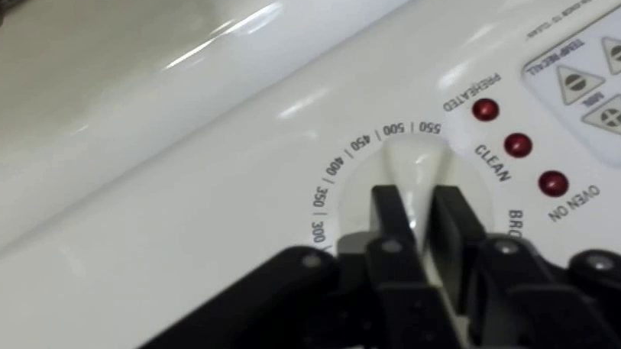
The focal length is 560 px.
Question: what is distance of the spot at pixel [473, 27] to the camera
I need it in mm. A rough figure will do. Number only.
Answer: 223

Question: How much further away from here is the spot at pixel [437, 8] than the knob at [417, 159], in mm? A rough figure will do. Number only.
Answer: 33

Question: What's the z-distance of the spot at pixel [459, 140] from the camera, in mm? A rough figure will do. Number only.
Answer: 205

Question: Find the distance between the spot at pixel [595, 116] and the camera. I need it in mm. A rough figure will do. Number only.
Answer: 198

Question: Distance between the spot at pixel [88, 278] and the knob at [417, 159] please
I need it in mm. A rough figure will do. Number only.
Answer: 130

